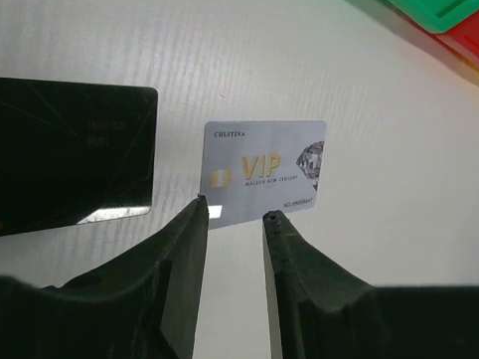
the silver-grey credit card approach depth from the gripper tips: 0.052 m
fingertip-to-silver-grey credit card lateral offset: right: 0.012 m
